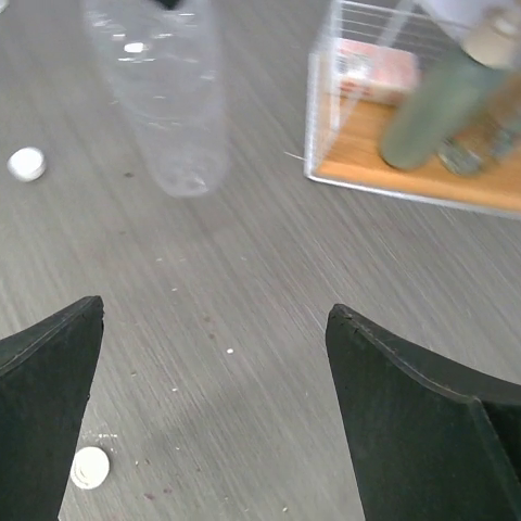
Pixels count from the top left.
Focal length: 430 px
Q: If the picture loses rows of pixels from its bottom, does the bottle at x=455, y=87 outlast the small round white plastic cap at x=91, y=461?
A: yes
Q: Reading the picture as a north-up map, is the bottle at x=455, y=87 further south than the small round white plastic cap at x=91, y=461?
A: no
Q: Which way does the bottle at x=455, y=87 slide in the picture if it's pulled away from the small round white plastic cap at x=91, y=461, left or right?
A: right
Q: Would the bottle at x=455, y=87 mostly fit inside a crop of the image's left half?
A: no
